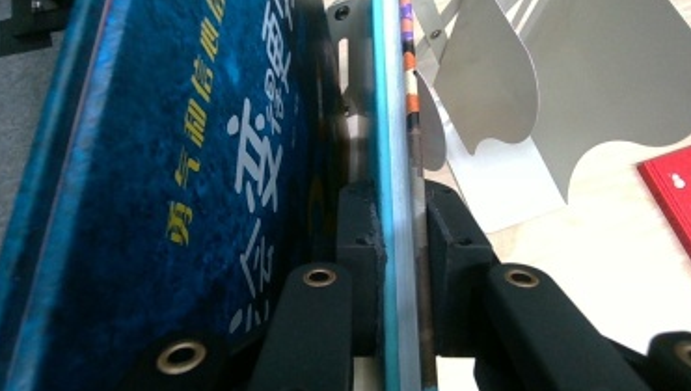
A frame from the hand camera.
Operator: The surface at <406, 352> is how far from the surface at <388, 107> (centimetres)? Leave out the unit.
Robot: 5.3
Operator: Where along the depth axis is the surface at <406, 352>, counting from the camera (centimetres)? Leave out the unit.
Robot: 7.8
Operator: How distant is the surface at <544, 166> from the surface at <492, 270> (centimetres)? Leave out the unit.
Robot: 32.7
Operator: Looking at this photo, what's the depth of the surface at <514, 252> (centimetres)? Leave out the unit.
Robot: 33.8
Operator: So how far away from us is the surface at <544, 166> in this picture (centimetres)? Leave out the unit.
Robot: 36.0
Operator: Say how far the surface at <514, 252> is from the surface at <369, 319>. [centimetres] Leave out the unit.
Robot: 29.5
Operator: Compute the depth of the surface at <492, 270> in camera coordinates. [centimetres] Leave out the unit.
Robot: 7.4
